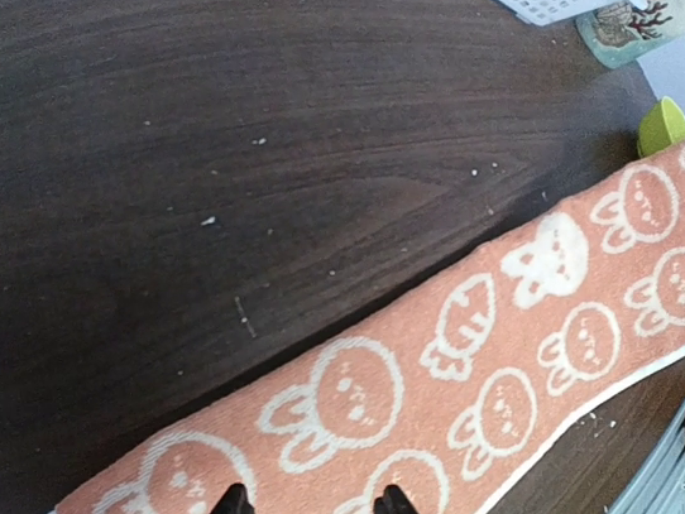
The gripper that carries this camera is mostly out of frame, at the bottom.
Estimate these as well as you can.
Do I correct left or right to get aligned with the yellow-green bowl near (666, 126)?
Right
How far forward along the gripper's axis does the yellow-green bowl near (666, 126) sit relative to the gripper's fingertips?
26.2 cm
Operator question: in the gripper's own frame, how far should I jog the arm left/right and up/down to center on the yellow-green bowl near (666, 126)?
33.3 cm to the right / 10.4 cm up
